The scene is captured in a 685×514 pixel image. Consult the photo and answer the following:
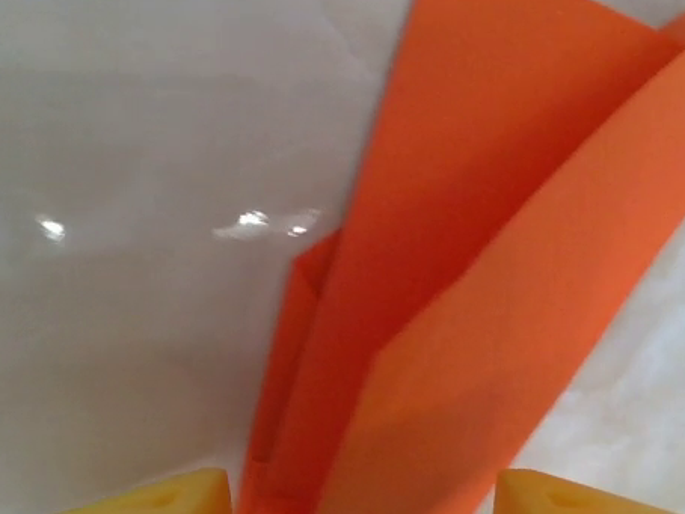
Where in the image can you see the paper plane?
(482,282)

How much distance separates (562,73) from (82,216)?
0.085 metres

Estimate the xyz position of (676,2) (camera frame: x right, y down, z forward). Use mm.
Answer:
(69, -52, 120)

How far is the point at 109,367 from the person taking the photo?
3.79 inches

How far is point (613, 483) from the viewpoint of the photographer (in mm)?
136

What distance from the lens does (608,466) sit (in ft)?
0.440

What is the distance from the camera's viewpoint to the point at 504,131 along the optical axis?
0.105 meters

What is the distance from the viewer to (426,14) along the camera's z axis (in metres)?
0.101

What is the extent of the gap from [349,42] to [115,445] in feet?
0.254

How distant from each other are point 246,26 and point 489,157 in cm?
4.6

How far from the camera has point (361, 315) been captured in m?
0.103

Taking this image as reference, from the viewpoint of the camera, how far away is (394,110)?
101 mm

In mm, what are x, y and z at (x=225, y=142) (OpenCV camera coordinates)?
(-19, -18, 96)

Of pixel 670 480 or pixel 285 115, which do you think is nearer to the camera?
pixel 285 115

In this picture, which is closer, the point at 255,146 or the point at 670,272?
the point at 255,146

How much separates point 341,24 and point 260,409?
6.7cm

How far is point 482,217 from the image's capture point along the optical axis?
10.6 centimetres
